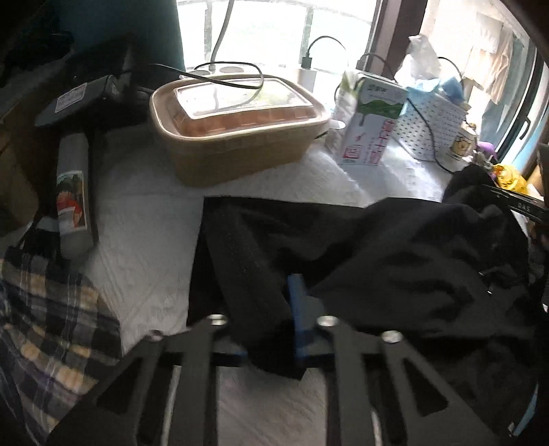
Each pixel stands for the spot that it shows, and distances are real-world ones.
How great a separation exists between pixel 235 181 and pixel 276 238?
0.074 metres

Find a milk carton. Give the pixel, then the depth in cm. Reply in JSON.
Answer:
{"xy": [371, 124], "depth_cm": 18.2}

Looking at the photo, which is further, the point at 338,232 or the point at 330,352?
the point at 338,232

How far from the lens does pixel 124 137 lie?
8.32 inches

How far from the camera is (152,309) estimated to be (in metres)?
0.112

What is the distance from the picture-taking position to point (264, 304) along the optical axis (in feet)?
0.309

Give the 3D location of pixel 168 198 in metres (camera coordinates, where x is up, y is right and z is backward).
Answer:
(0.024, -0.089, -0.164)

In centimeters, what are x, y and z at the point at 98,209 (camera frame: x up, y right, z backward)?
(1.6, -16.2, -14.6)

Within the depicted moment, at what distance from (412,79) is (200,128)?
0.310 metres

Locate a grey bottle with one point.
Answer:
(71, 191)

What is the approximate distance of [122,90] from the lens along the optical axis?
11.3 cm

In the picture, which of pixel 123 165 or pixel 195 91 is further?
pixel 123 165

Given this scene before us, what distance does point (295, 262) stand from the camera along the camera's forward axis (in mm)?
135

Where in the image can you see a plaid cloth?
(51, 315)

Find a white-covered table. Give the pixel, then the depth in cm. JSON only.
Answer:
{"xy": [144, 240], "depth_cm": 13.8}

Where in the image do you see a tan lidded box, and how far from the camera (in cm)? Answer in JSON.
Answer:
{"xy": [237, 120], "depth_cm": 14.3}

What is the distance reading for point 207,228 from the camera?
0.131 meters

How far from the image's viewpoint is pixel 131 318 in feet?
0.343

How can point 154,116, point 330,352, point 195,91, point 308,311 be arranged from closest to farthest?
1. point 330,352
2. point 308,311
3. point 154,116
4. point 195,91

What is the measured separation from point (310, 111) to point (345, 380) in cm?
20.1

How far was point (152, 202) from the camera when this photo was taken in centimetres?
15.9

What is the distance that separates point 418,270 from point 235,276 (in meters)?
0.132
